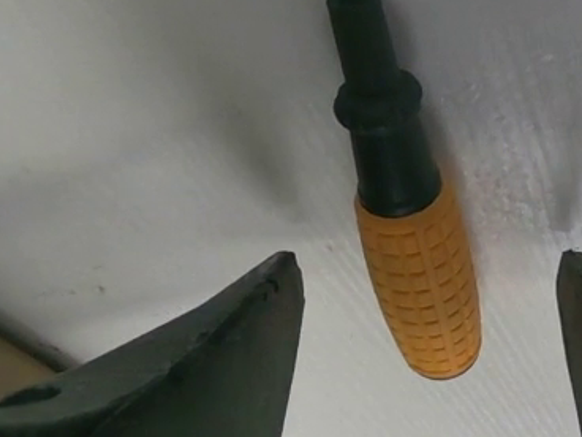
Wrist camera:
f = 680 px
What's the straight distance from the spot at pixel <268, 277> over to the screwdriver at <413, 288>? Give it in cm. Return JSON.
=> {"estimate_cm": 3.0}
